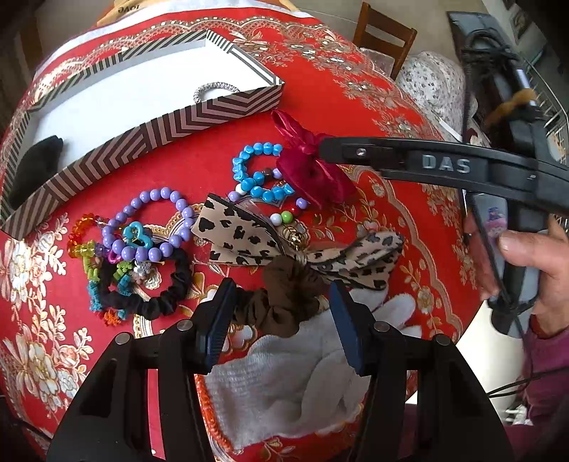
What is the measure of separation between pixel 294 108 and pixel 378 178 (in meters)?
0.128

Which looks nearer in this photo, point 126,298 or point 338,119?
point 126,298

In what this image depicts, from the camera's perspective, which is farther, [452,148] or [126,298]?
[126,298]

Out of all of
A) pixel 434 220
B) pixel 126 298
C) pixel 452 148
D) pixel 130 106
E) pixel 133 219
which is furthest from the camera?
pixel 434 220

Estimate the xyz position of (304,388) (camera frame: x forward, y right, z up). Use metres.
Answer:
(0.124, 0.016, -0.107)

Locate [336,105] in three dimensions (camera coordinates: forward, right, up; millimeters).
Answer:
(257, 76, 174)

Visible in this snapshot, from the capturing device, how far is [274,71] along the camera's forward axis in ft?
0.853

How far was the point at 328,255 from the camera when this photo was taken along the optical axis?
5.78 inches

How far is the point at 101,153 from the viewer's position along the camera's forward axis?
122mm

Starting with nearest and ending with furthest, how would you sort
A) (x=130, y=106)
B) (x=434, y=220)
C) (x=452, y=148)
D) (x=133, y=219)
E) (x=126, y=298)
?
(x=452, y=148) → (x=126, y=298) → (x=133, y=219) → (x=130, y=106) → (x=434, y=220)

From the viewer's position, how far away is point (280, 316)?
0.115 m

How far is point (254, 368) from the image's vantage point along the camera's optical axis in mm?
115

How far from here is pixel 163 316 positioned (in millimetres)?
127

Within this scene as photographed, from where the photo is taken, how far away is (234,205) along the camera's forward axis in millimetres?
118

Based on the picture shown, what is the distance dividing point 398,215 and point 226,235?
181 mm

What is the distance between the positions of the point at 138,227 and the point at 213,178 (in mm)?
74

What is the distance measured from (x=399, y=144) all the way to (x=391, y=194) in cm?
15.3

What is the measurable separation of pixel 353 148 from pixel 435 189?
220 millimetres

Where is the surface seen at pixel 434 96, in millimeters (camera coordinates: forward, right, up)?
(887, 920, 827)

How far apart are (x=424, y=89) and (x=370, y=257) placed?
1417 millimetres

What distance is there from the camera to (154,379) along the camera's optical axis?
108 millimetres

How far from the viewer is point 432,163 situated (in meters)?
0.074

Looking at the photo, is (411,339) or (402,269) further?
(402,269)
